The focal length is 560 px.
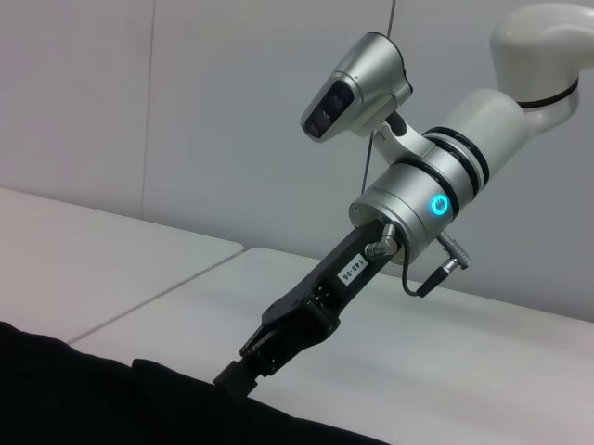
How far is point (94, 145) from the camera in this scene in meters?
0.99

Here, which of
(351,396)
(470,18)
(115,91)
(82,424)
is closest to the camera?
(82,424)

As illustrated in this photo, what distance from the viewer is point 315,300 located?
37.9cm

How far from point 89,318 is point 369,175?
466 mm

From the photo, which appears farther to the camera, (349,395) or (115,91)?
(115,91)

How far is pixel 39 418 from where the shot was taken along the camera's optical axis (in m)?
0.41

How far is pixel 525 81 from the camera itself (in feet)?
1.54

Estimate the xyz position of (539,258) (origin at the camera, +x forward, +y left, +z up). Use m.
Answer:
(0.810, -0.353, -0.046)

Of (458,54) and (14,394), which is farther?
(458,54)

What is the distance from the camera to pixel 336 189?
885 mm

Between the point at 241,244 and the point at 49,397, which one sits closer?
the point at 49,397

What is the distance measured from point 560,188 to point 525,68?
14.90 inches

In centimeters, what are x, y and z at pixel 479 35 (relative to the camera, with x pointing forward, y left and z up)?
(78.7, -26.0, 26.3)

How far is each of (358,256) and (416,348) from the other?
251 millimetres

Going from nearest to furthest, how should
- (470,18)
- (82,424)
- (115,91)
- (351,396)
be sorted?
(82,424), (351,396), (470,18), (115,91)

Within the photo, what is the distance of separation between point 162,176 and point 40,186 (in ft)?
0.82

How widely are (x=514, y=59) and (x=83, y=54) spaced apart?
2.442ft

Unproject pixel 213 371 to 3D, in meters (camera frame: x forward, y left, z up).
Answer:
(0.508, 0.070, -0.130)

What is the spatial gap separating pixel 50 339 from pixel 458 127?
1.296ft

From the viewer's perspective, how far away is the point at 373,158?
0.86 meters

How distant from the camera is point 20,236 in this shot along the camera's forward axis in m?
0.81

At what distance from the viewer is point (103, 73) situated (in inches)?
37.79

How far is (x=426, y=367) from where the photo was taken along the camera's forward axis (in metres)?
0.57
